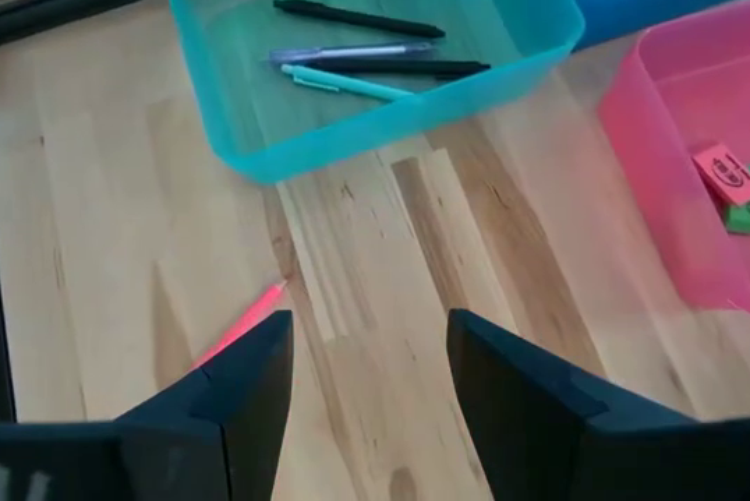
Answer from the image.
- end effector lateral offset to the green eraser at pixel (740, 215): Right 10.7 inches
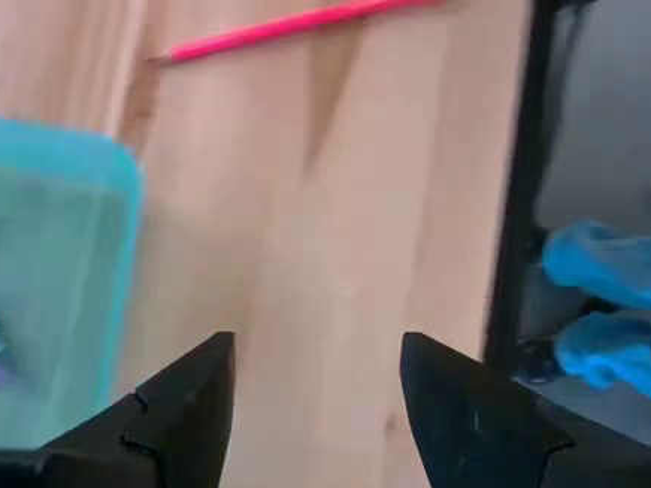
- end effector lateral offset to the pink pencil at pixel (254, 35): Left 1.0 inches
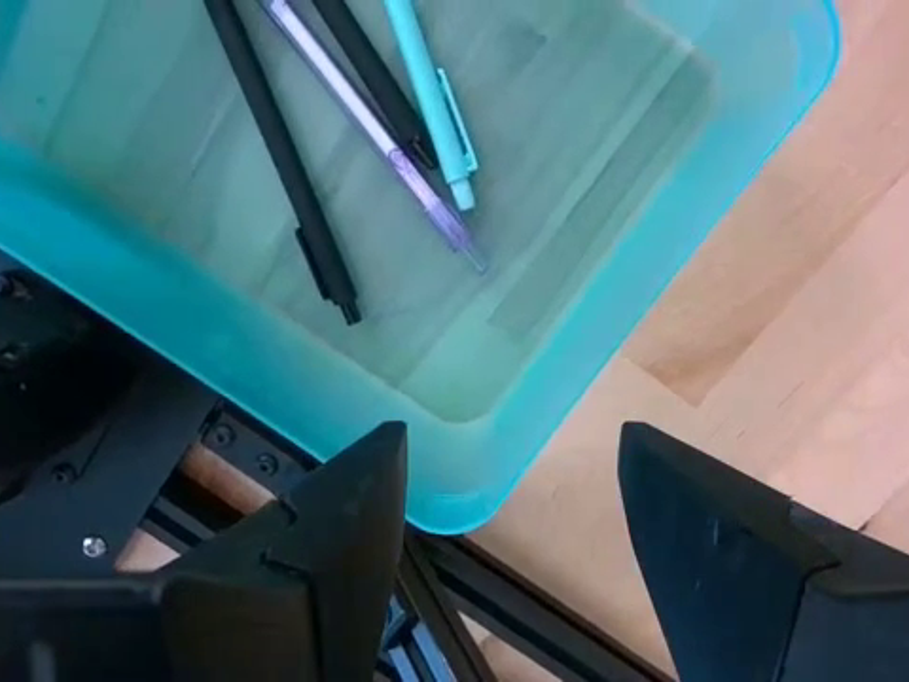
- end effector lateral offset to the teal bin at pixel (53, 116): Left 6.9 inches
